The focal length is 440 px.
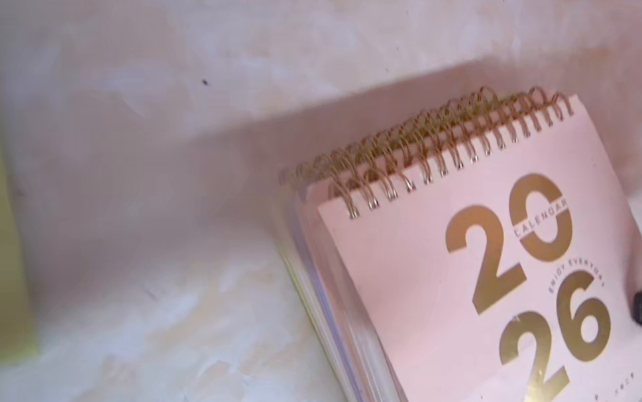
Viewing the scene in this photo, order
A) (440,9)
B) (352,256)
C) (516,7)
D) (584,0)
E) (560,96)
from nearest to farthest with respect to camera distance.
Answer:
(352,256) → (560,96) → (440,9) → (516,7) → (584,0)

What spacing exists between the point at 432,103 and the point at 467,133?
0.053m

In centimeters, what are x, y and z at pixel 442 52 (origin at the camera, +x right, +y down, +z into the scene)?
(6.7, -7.5, 24.1)

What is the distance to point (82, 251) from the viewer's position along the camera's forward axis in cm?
17.6

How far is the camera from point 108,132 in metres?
0.183

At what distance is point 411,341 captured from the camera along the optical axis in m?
0.147

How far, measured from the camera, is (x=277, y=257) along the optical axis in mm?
198

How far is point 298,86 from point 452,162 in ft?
0.260

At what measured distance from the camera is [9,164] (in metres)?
0.172

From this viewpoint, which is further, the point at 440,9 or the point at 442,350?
the point at 440,9

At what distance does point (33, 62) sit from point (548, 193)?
197 mm

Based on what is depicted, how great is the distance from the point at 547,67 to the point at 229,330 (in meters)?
0.238

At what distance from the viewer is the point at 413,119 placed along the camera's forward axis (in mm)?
229

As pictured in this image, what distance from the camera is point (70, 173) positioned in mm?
178

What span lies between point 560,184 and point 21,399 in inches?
8.50

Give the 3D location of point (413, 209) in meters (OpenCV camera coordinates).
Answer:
(0.034, 0.003, 0.159)

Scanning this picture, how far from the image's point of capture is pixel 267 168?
20.1 centimetres

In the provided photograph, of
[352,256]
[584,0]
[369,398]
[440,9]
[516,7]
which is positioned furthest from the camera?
[584,0]

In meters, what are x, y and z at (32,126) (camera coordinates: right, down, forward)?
(-0.094, -0.022, 0.176)

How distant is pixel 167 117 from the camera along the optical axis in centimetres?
19.1

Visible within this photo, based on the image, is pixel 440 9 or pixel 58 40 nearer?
pixel 58 40

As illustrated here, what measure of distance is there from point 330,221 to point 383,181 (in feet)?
0.083

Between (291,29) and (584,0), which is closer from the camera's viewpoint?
(291,29)
